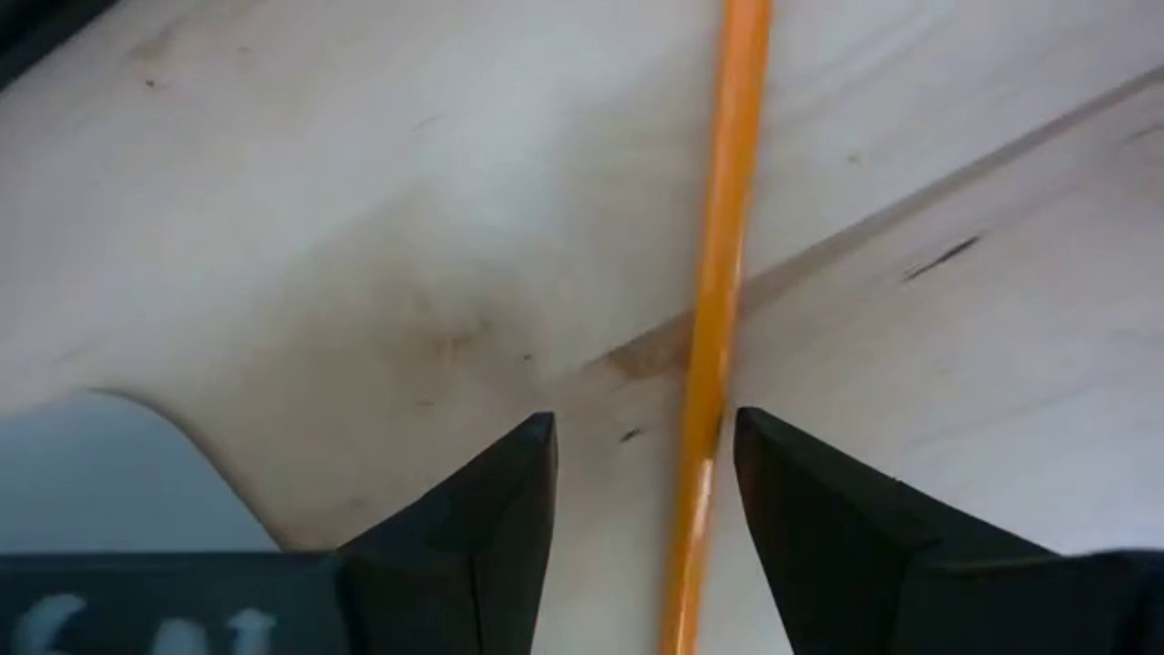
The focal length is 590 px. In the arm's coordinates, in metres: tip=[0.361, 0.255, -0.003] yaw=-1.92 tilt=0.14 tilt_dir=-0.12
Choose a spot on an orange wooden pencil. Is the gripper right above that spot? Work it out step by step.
Orange wooden pencil: pixel (737, 139)
Spot straight below the gripper: (642, 434)
Offset right in the picture ≈ 0.014 m
Offset up in the picture ≈ 0.052 m
Picture right, in the arm's axes = (cos(yaw), sin(yaw)) = (cos(-1.92), sin(-1.92)) = (-0.342, -0.940)
Picture up, in the arm's axes = (-sin(yaw), cos(yaw)) = (0.940, -0.342)
Move = offset right × picture right + offset up × picture up = 0.014 × (-0.342, -0.940) + 0.052 × (0.940, -0.342) = (0.044, -0.031) m
New position = tip + move = (0.361, 0.255) + (0.044, -0.031) = (0.405, 0.224) m
Length of the move = √(0.044² + (-0.031)²) = 0.054 m
Lined up (within 0.02 m)? 0.054 ≥ 0.02, so no
